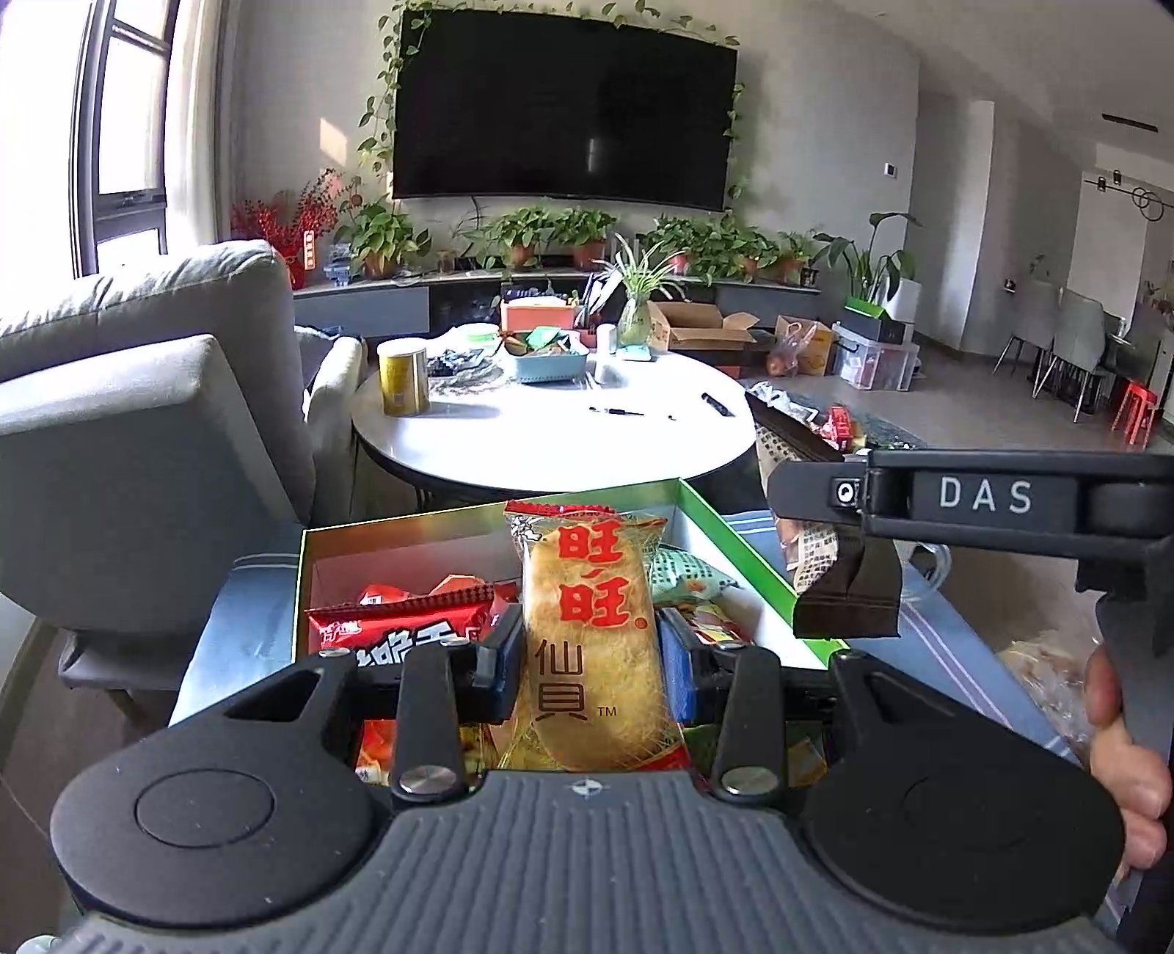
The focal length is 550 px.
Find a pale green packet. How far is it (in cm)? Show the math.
Pixel: (687, 577)
Edge pixels: (691, 554), (691, 604)
Size in the image = 604 - 554 = 50 px
Physical size ≈ 3.0 cm
Distance = focal length * physical size / size in the image = 550 * 3.0 / 50 = 33.0 cm
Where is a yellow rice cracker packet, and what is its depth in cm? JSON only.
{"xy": [591, 632], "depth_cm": 13.2}
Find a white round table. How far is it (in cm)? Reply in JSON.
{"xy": [558, 434], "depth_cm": 84.9}
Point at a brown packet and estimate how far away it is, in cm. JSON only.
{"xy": [844, 588], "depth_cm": 15.1}
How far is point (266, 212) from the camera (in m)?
1.771
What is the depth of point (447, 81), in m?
1.803
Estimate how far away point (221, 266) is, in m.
0.397
